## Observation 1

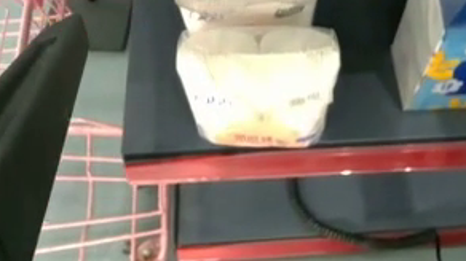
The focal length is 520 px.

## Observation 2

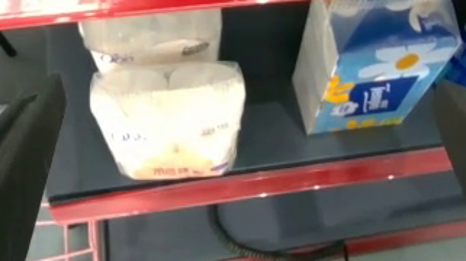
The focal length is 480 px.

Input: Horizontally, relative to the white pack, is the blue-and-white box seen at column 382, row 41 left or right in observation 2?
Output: Right
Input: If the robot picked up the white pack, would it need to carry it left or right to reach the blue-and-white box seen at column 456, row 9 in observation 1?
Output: Right
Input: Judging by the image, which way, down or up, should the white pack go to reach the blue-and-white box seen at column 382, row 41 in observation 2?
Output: Up
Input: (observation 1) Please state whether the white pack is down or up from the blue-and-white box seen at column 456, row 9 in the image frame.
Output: Down
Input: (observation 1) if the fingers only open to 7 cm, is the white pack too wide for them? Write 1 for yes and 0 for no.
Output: 1
